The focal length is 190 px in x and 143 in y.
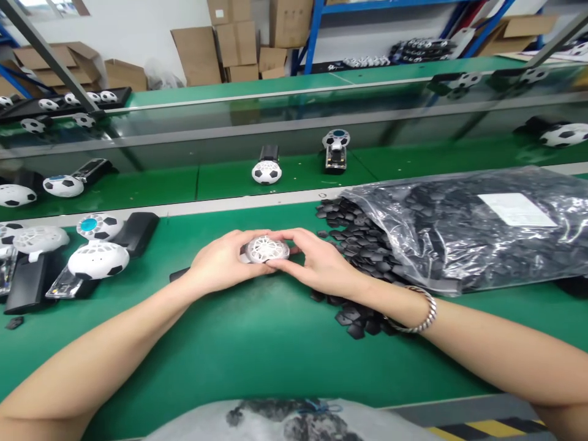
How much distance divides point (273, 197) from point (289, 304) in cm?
26.2

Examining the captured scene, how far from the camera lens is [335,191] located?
1.354 ft

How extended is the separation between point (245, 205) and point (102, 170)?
0.410m

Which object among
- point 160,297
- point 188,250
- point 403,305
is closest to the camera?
point 160,297

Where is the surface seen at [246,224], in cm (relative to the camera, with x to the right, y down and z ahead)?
(-8.9, 1.0, 35.0)

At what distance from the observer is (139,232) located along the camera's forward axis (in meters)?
0.275

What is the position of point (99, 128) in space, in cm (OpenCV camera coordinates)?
(-75.7, -48.9, 58.9)

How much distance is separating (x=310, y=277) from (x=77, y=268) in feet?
0.934

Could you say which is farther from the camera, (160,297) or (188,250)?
(188,250)

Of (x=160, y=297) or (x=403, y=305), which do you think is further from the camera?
(x=403, y=305)

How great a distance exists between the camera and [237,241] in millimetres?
233

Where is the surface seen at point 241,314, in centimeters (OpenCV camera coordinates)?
(-7.0, 16.7, 24.8)

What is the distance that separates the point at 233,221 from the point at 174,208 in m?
0.139

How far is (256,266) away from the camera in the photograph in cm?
23.2

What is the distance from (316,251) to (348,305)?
0.373 ft

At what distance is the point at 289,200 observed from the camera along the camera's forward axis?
403mm

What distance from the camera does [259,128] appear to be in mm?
1635

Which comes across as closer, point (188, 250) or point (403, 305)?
point (403, 305)

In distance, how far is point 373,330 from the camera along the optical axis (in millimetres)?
264

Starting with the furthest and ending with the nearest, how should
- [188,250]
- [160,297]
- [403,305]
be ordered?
[188,250] > [403,305] > [160,297]

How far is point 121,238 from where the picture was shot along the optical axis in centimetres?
26.6

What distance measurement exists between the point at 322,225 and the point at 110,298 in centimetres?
37.0

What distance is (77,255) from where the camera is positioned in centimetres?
18.2
